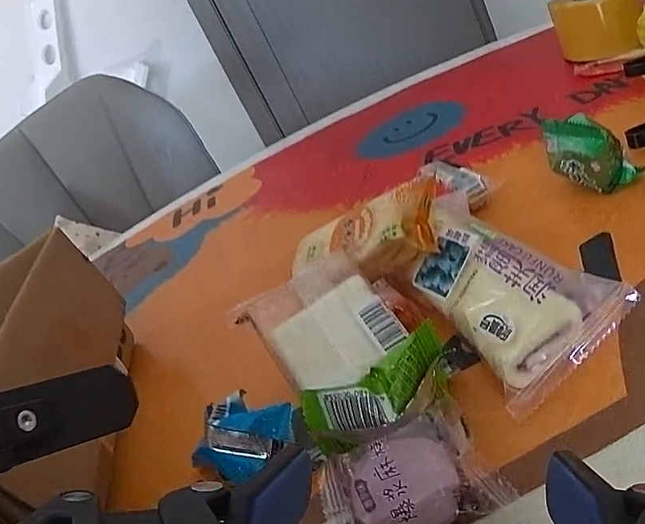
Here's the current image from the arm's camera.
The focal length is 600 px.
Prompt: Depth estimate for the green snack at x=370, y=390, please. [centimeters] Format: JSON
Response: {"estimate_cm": 20.6}

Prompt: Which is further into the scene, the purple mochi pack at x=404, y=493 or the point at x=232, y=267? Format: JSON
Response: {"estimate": "point at x=232, y=267"}

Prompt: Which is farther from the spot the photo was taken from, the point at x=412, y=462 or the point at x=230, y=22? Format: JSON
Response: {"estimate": "point at x=230, y=22"}

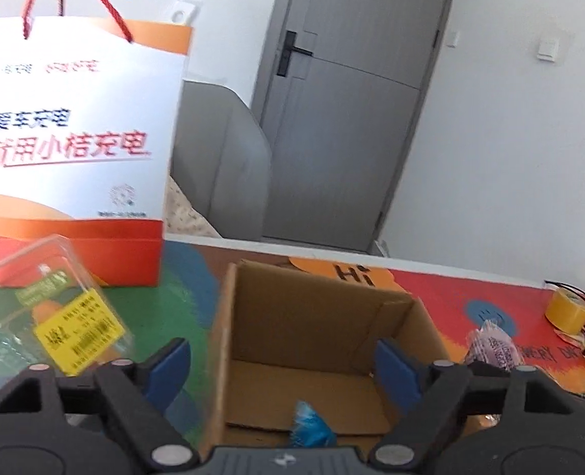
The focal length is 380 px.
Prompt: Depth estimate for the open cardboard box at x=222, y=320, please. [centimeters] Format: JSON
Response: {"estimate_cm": 22.2}

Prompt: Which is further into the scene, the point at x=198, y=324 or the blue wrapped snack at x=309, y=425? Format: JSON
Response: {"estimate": "point at x=198, y=324"}

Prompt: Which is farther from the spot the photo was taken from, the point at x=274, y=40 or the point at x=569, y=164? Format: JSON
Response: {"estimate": "point at x=274, y=40"}

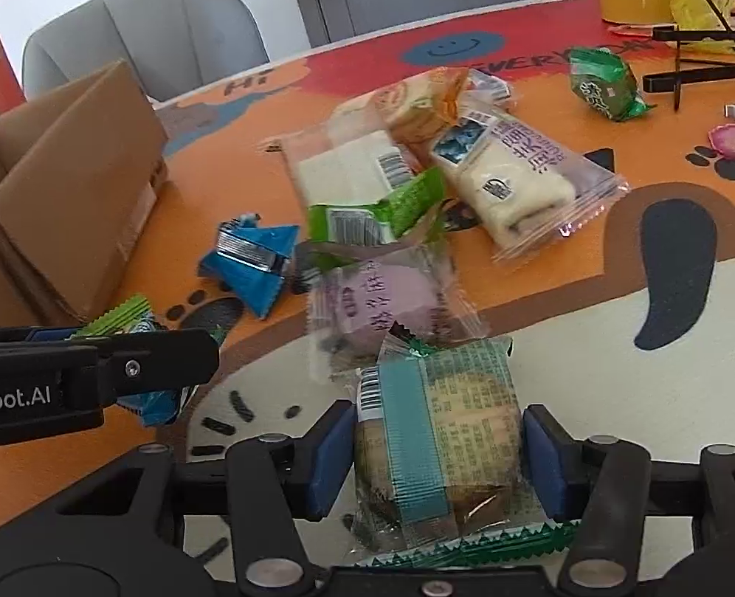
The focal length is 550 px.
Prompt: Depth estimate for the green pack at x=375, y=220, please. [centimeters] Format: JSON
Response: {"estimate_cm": 21.0}

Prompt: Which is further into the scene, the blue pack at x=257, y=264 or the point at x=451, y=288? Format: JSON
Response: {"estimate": "blue pack at x=257, y=264"}

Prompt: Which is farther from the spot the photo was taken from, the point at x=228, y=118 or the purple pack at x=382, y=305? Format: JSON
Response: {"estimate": "point at x=228, y=118"}

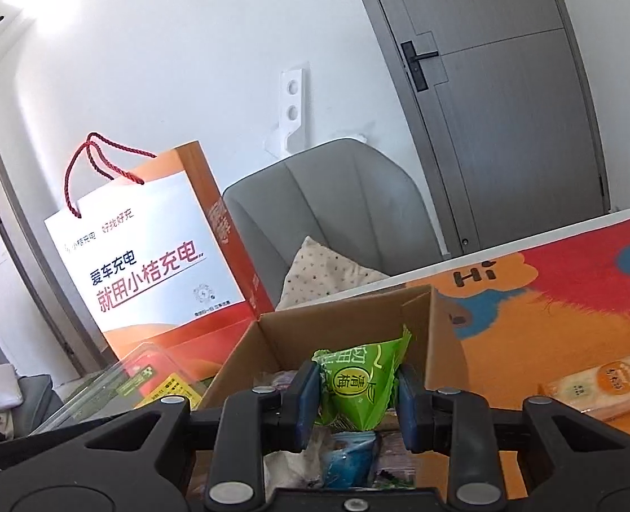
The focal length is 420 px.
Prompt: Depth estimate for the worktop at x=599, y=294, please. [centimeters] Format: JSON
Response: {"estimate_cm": 34.5}

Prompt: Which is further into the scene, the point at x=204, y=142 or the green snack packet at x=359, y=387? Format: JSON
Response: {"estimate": "point at x=204, y=142"}

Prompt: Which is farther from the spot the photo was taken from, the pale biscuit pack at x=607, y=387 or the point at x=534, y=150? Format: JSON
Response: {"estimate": "point at x=534, y=150"}

